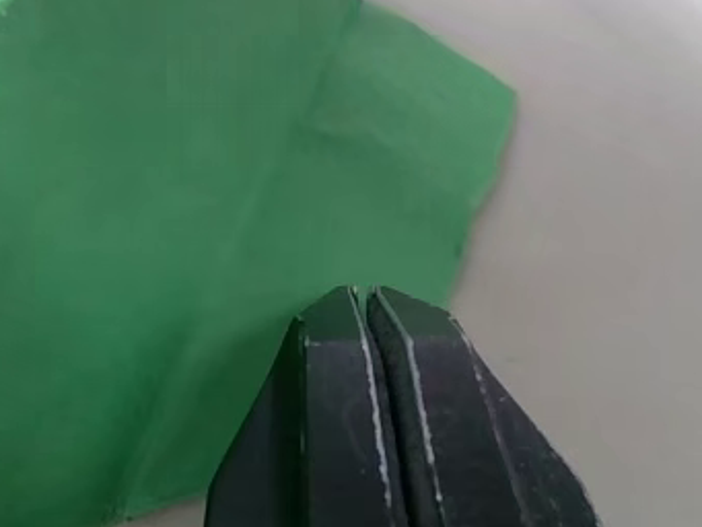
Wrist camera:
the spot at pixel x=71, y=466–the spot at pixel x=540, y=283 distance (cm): 7.1
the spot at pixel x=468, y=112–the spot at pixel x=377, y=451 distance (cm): 8.0
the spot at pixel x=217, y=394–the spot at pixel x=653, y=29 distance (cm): 13.0
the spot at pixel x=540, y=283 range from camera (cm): 12.0
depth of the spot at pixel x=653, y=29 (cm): 17.3
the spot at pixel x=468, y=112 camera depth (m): 0.131
